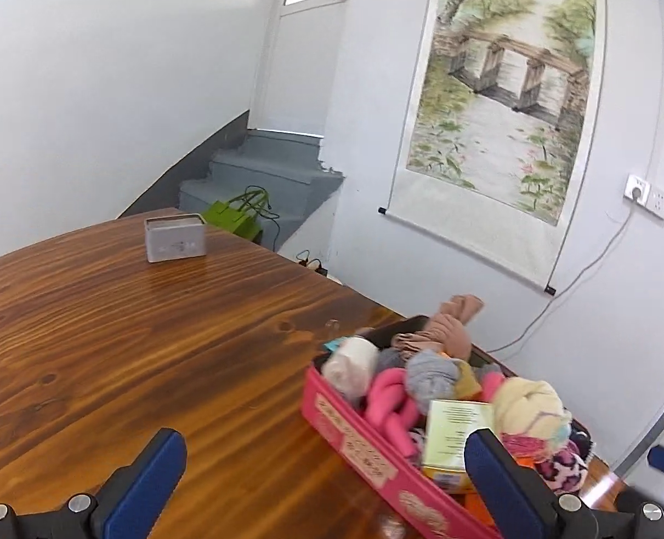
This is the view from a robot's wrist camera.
Estimate depth: the wooden table @ (100, 358). Answer in cm. Answer in a sentence.
Answer:
Its depth is about 30.0 centimeters.
Find the depth of the spot at pixel (232, 51). Answer in cm. Tell me briefly.
Answer:
175.3 centimeters, roughly.
Depth estimate for the spot at pixel (433, 233), please. Answer in cm. Tell me briefly.
Answer:
Somewhere near 130.5 centimeters.
Range to the spot at pixel (339, 146) in cm? Tell me briefly.
Answer:
Estimated at 157.9 centimeters.
Of the two, the spot at pixel (413, 298) and the spot at pixel (423, 372), which one is farther back? Answer in a sentence.
Answer:
The spot at pixel (413, 298) is deeper.
the depth at the spot at pixel (528, 443) in cm? Tell me briefly.
Answer:
18.1 centimeters.
camera to the spot at pixel (181, 282) distance pls
Answer in cm. Answer in a sentence.
Answer:
It's 47.6 centimeters away.
